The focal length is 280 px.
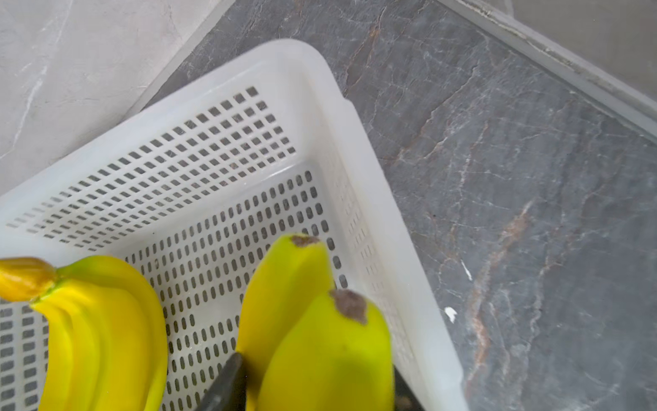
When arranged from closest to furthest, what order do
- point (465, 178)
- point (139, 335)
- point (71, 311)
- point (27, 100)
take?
point (71, 311)
point (139, 335)
point (465, 178)
point (27, 100)

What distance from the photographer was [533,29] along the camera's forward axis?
0.258 meters

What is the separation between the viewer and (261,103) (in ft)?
0.679

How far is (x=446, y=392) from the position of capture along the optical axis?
0.119 m

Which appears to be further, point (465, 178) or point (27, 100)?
point (27, 100)

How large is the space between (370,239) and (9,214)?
0.894 ft

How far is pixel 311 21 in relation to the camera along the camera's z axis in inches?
11.94

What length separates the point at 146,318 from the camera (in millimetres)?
218

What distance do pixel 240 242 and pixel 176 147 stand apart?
0.096 m

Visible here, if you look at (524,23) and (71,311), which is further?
(524,23)

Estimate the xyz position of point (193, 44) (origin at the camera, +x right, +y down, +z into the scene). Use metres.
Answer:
(-0.167, -0.184, 0.339)

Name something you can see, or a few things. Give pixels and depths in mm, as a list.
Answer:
- white basket (327, 91): 162 mm

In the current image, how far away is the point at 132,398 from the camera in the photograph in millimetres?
189

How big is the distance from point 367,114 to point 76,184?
0.244 m

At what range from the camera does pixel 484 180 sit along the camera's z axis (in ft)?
0.778

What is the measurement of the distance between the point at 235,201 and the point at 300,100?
0.121m

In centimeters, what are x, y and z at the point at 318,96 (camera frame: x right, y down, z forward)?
(-0.6, -5.9, 16.5)

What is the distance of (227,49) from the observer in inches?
12.76
